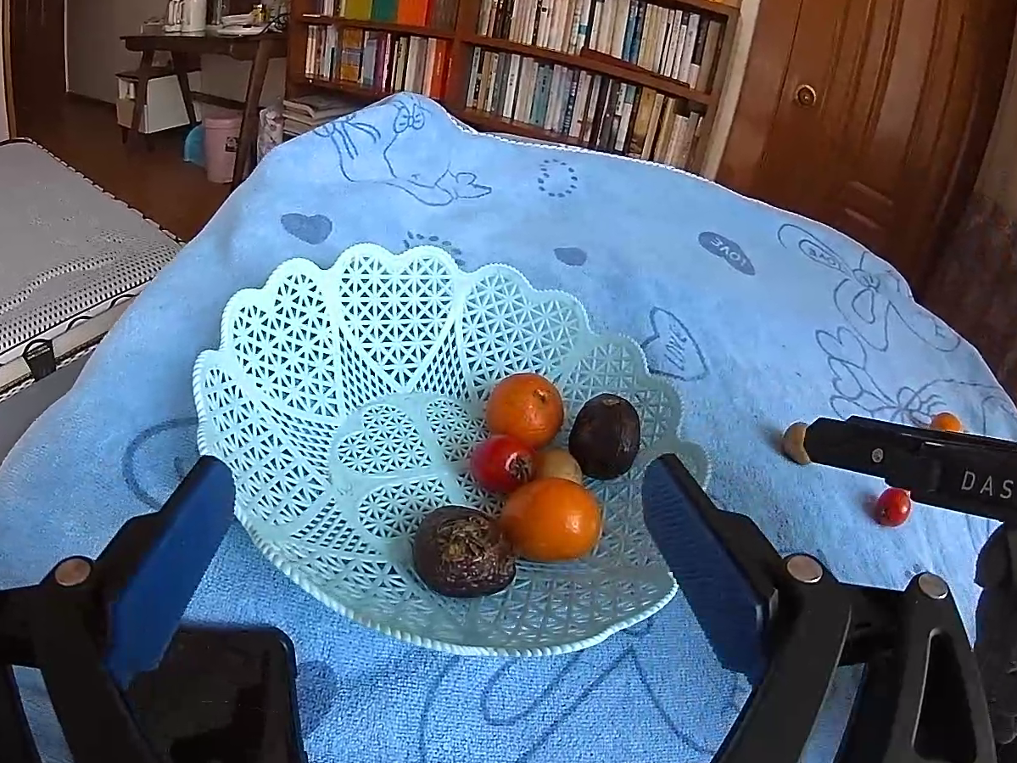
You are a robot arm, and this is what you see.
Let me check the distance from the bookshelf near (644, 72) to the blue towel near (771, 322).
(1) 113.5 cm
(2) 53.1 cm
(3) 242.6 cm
(1)
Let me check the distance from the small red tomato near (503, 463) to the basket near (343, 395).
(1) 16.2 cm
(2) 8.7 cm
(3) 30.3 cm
(2)
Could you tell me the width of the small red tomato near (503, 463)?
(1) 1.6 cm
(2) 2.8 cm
(2)
